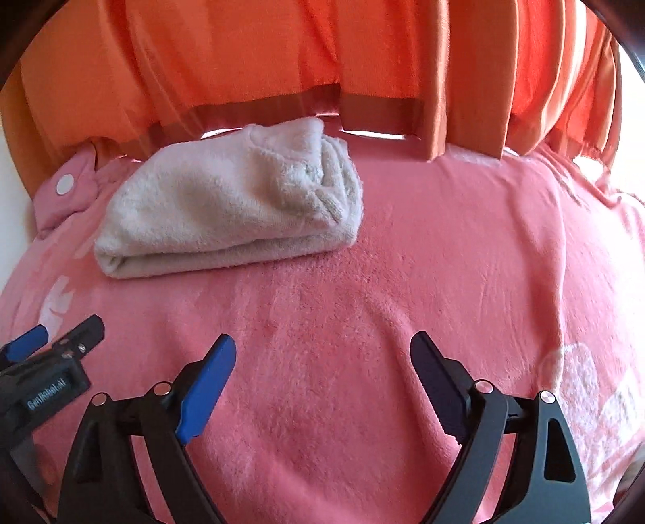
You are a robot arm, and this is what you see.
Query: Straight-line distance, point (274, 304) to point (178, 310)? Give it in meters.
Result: 0.070 m
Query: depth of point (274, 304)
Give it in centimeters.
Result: 16.6 cm
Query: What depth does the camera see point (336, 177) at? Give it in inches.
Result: 7.0 in
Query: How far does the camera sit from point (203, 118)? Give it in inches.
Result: 14.6 in
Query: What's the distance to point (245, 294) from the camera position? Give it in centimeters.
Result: 16.9 cm
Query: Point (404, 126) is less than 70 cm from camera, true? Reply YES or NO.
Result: YES
